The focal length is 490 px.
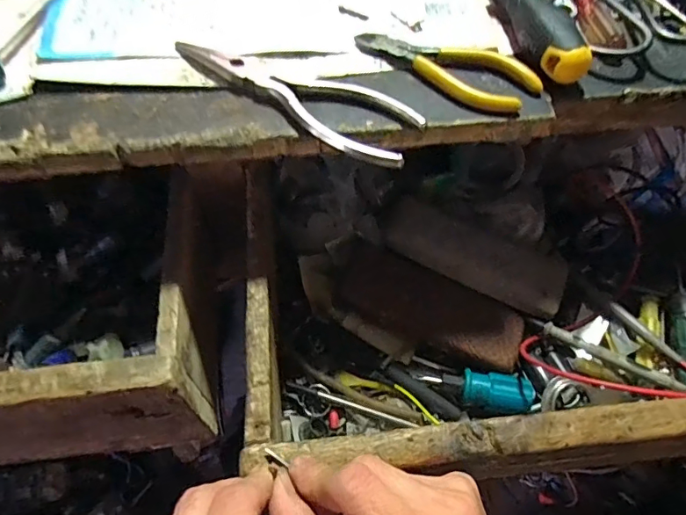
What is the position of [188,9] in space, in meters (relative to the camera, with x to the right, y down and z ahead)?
(-0.101, -0.162, 0.323)

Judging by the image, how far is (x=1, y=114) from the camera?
27.2 centimetres

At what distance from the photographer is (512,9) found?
0.32 metres

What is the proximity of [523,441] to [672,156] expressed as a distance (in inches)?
12.01

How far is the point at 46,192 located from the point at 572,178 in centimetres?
44.6

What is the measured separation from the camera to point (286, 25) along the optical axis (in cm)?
32.0

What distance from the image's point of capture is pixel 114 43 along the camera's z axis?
0.30 m

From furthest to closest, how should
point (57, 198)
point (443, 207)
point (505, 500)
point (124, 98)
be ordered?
point (505, 500) → point (443, 207) → point (57, 198) → point (124, 98)

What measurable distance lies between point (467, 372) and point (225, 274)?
20.0 centimetres

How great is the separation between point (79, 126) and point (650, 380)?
1.354 ft

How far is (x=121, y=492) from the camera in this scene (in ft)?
2.84

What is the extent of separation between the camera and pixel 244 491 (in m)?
0.21

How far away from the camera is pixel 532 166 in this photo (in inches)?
18.14

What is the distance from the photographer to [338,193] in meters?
0.41

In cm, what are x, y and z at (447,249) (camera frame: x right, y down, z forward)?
(8.5, -0.7, 40.2)

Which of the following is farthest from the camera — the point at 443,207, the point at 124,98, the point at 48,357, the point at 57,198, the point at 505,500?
the point at 505,500

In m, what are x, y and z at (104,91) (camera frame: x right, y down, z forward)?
(-0.137, -0.095, 0.284)

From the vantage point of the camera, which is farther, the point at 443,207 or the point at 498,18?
the point at 443,207

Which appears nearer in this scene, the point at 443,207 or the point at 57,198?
the point at 57,198

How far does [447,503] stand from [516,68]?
242 millimetres

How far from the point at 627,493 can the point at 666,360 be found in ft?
1.84

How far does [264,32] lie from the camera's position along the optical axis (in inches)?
12.35

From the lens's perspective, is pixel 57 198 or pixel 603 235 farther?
pixel 603 235
